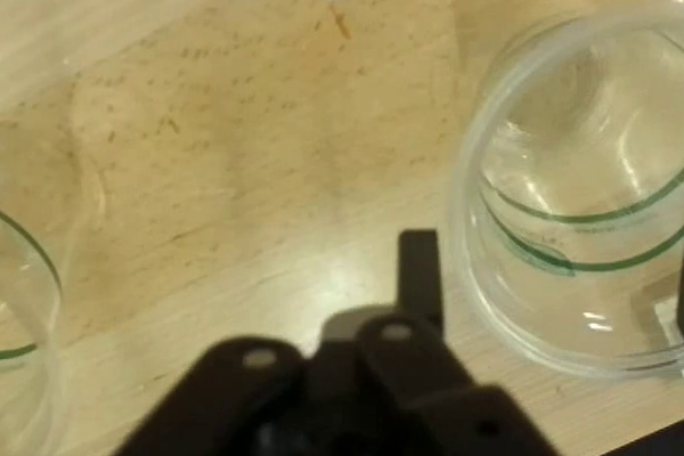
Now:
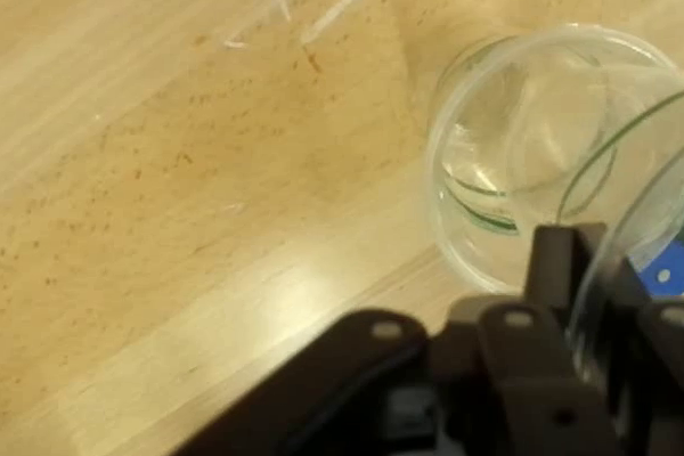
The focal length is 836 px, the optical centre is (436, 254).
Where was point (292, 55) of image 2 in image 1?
[315, 12]
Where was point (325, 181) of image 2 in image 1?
[340, 174]
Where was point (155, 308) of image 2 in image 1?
[120, 300]
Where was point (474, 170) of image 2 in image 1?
[524, 183]
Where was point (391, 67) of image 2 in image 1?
[438, 42]
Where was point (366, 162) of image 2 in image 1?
[393, 156]
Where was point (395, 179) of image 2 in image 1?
[426, 181]
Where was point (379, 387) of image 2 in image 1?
on the gripper
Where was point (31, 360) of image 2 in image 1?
out of view
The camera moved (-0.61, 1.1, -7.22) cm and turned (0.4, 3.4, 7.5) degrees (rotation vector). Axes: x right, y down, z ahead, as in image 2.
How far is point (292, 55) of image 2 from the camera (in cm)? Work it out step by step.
Match in image 1: (315, 12)
Lens distortion: small
With the camera's turn undone = (315, 12) rotated by (-0.4, -3.4, -7.5) degrees = (234, 37)
Parallax in x = 234 - 292 = -58 px
Pixels from centre = 234 - 436 = -202 px
Depth = (focal length * move right - pixels from centre * move ahead) / parallax = (836 * (-0.61) - (-202) * (-7.22)) / (-58) = (-509.96 - 1458.44) / (-58) = -1968.4 / (-58) = 33.9 cm
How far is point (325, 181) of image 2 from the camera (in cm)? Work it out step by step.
Match in image 1: (340, 174)
Lens distortion: small
With the camera's turn undone = (340, 174) rotated by (-0.4, -3.4, -7.5) degrees = (280, 196)
Parallax in x = 280 - 325 = -45 px
Pixels from centre = 280 - 436 = -156 px
Depth = (focal length * move right - pixels from centre * move ahead) / parallax = (836 * (-0.61) - (-156) * (-7.22)) / (-45) = (-509.96 - 1126.32) / (-45) = -1636.28 / (-45) = 36.4 cm
